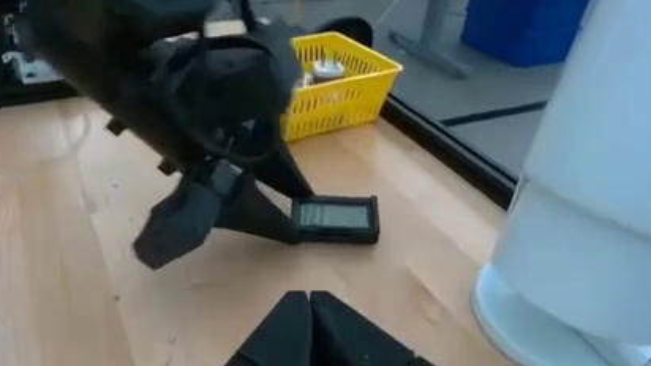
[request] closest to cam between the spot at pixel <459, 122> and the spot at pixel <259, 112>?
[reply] The spot at pixel <259, 112>.
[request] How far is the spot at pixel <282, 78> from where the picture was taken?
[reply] 28.0 cm.
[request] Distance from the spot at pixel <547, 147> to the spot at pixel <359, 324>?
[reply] 20.7 cm.
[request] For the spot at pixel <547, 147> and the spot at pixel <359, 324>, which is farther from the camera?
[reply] The spot at pixel <547, 147>.
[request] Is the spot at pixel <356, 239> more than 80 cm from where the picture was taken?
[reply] No.
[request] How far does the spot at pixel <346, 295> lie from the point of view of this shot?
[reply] 33.3 cm.
